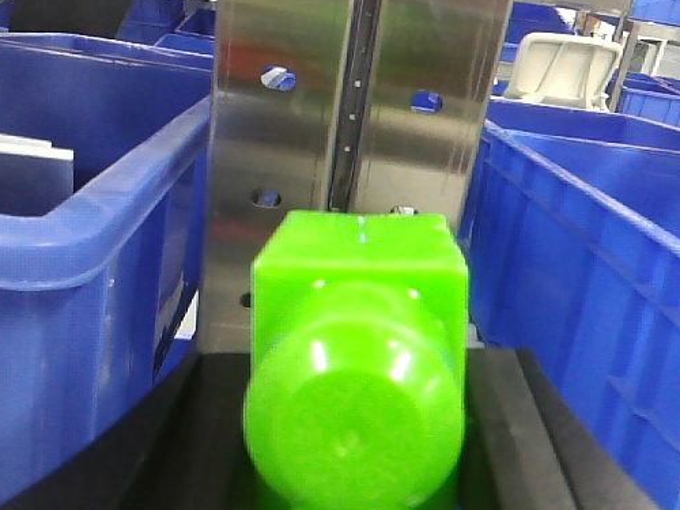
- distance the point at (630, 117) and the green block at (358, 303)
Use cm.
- 104.0 cm
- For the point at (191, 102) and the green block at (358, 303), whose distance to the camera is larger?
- The point at (191, 102)
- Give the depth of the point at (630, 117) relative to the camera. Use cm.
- 101.0 cm
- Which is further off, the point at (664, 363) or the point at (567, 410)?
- The point at (664, 363)
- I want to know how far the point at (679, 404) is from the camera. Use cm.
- 29.2 cm
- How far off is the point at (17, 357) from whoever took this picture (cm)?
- 20.1 cm
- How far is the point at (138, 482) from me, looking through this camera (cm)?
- 8.2 cm
